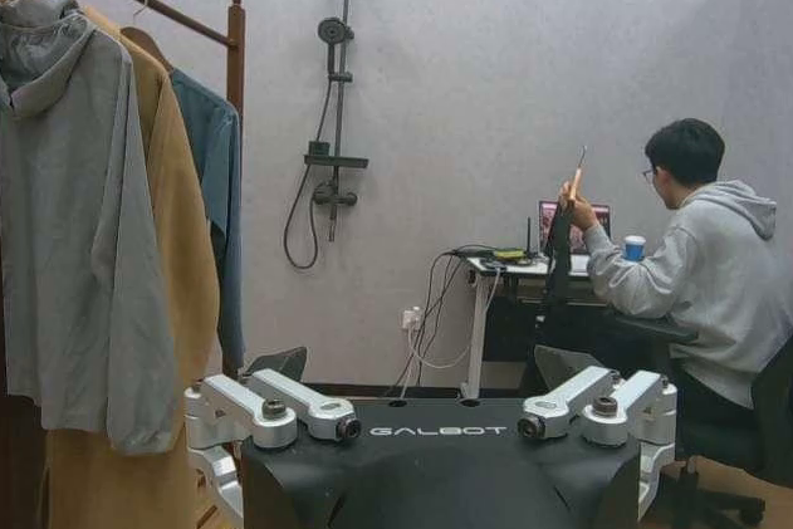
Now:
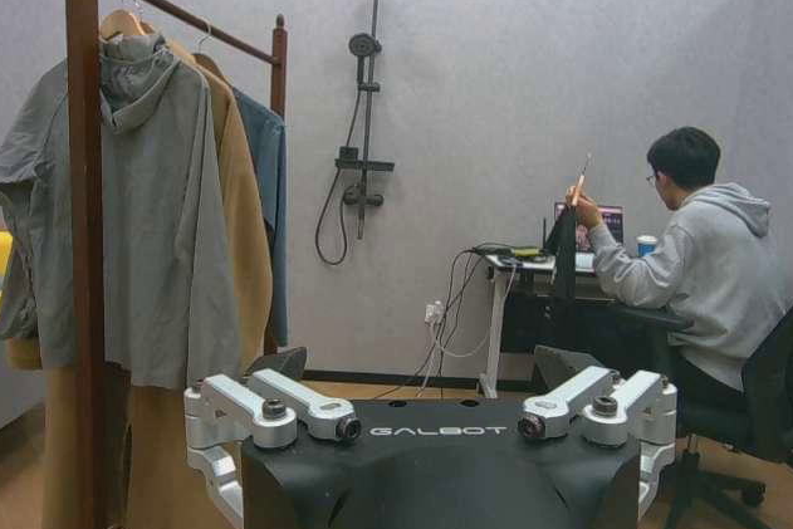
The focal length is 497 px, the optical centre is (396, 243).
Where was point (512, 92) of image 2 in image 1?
[493, 84]
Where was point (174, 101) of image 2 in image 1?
[88, 78]
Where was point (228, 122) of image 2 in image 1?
[160, 107]
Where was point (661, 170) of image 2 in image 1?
[660, 165]
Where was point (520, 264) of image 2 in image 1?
[504, 268]
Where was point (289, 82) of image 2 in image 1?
[253, 71]
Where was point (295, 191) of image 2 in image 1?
[261, 190]
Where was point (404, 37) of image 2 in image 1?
[378, 23]
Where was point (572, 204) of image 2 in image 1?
[567, 202]
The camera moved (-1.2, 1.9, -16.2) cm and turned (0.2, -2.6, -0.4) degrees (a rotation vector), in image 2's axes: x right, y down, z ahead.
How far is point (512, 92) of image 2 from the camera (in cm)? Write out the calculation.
Same point in image 1: (493, 84)
Lens distortion: small
Corrected for the turn = (493, 84) rotated by (-0.2, 2.6, 0.4) degrees = (518, 85)
Disparity in y = 85 − 92 = -7 px, too small to triangulate
Depth ≈ 235.7 cm
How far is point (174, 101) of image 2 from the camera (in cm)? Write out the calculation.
Same point in image 1: (88, 78)
Lens distortion: small
Corrected for the turn = (88, 78) rotated by (-0.2, 2.6, 0.4) degrees = (120, 82)
Disparity in x = 120 − 174 = -54 px
Pixels from centre = 120 − 396 = -276 px
Depth = (focal length × move right − pixels from centre × move ahead) ÷ disparity = (497 × (-1.2) − (-276) × (-16.2)) ÷ (-54) = (-596.4 − 4471.2) ÷ (-54) = -5067.6 ÷ (-54) = 93.8 cm
